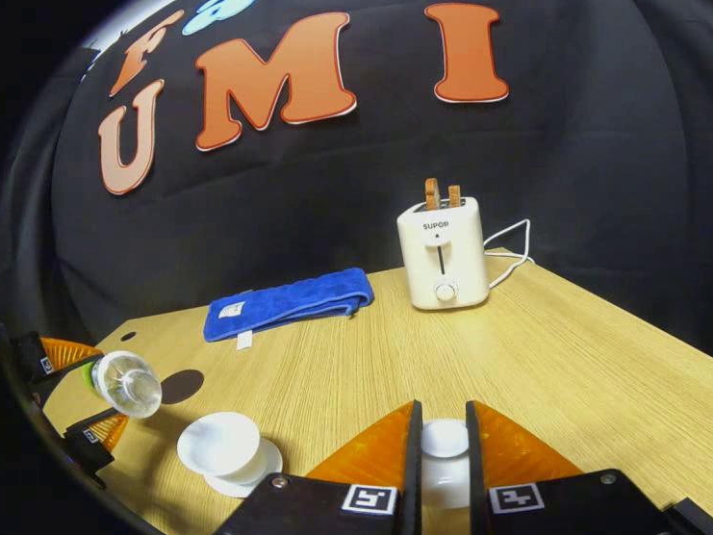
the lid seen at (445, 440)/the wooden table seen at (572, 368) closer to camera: the lid
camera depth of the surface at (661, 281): 50.4 cm
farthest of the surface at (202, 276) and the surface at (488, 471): the surface at (202, 276)
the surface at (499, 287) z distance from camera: 54.2 cm
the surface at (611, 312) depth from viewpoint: 32.6 cm
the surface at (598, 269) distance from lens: 63.3 cm
